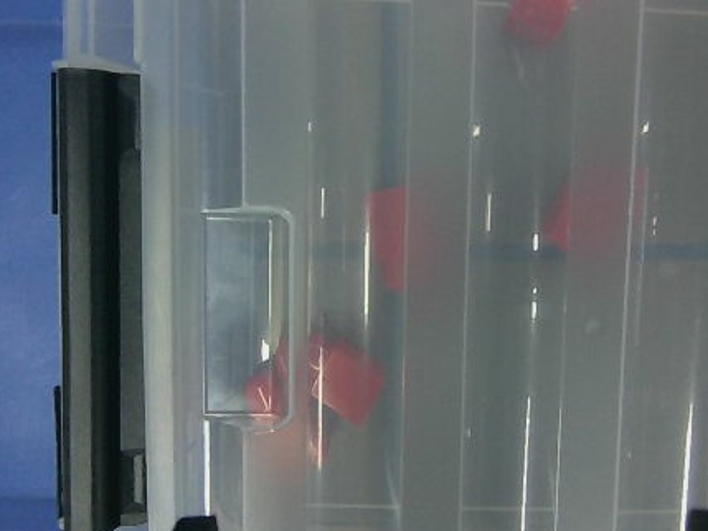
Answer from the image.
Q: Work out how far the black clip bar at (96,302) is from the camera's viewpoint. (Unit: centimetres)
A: 28.5 centimetres
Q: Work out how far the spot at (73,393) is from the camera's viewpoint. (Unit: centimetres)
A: 28.9 centimetres
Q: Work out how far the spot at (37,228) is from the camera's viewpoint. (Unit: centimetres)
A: 45.8 centimetres
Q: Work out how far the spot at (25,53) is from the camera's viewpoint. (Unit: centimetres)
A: 44.3 centimetres
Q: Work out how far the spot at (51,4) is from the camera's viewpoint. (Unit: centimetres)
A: 42.2 centimetres
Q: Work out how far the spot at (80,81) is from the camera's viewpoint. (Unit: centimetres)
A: 27.4 centimetres
